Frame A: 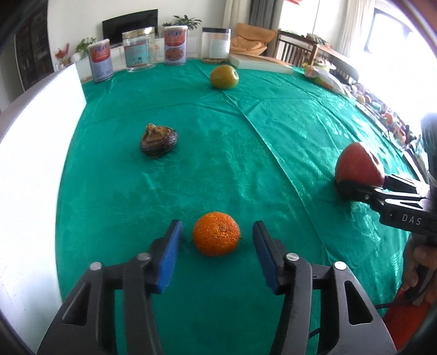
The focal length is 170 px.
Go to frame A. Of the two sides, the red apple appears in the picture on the right.
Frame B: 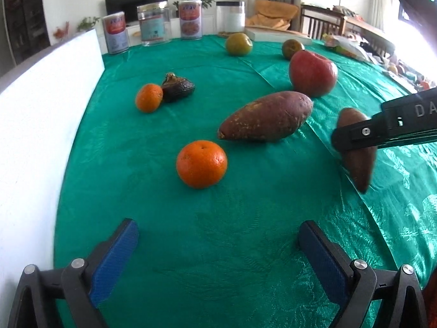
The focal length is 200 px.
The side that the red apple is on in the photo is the right.
